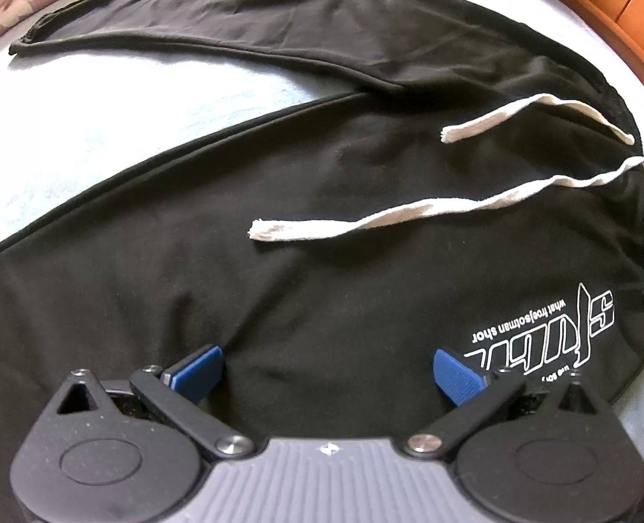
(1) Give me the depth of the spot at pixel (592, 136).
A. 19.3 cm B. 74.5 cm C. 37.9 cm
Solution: A. 19.3 cm
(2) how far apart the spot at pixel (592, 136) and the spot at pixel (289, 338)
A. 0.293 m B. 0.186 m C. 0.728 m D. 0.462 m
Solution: A. 0.293 m
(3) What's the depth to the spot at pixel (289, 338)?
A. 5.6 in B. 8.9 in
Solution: A. 5.6 in
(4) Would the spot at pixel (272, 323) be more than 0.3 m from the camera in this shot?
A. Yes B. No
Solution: B. No
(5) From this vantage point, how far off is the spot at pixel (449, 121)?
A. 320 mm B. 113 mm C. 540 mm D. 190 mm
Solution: D. 190 mm
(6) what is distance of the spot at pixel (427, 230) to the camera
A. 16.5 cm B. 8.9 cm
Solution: A. 16.5 cm
